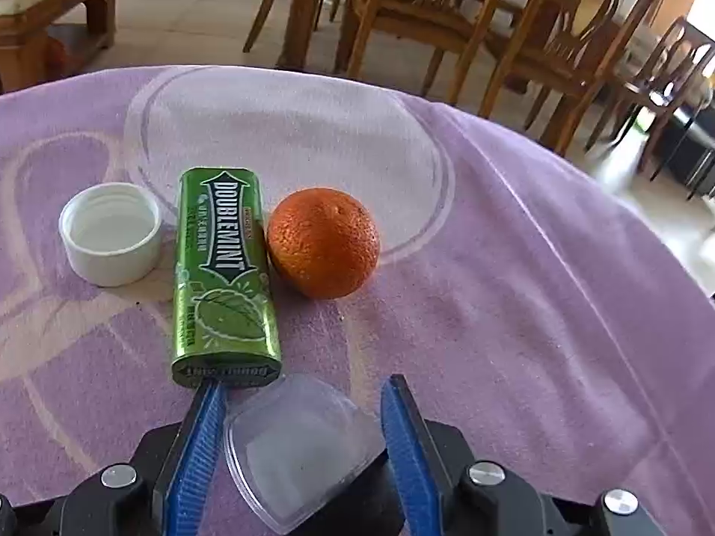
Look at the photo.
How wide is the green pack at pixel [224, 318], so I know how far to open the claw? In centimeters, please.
Something like 2.7 centimeters.
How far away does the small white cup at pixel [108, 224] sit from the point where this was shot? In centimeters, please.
15.3 centimeters from the camera.
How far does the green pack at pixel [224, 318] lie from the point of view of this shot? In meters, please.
About 0.124 meters from the camera.
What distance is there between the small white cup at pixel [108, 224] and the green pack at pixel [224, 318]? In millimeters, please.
Around 63 millimeters, point to point.
